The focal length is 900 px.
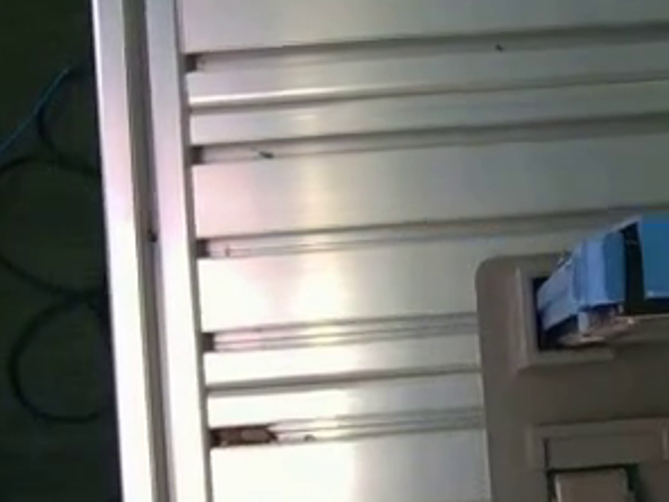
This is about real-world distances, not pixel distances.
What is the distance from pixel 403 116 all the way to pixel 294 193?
0.186 ft

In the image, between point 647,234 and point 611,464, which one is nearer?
point 647,234

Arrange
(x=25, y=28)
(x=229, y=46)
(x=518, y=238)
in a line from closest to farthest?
1. (x=518, y=238)
2. (x=229, y=46)
3. (x=25, y=28)

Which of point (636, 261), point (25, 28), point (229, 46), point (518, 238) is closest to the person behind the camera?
point (636, 261)

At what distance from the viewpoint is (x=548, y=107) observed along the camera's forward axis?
0.39 meters

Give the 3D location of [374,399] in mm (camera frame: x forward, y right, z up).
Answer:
(375, 17, -62)

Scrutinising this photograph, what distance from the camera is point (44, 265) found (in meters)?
1.27

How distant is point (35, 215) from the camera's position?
128.7cm

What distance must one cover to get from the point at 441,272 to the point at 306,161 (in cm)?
7.5

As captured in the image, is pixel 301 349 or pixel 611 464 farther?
pixel 301 349

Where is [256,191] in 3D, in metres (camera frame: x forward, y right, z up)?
(0.394, -0.032, 0.025)

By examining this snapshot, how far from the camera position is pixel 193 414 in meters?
0.38

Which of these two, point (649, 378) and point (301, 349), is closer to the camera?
point (649, 378)

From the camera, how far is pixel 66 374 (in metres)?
1.25

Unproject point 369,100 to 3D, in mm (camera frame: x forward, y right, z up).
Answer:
(394, 16, 64)

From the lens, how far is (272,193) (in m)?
0.39

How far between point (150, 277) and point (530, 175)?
167mm

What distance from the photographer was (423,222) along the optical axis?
384 mm

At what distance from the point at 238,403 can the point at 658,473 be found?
6.97 inches

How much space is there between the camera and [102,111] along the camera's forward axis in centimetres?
40.5

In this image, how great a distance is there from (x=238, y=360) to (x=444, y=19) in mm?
171

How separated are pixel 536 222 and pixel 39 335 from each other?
1.01 meters

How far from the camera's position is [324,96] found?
1.303 feet
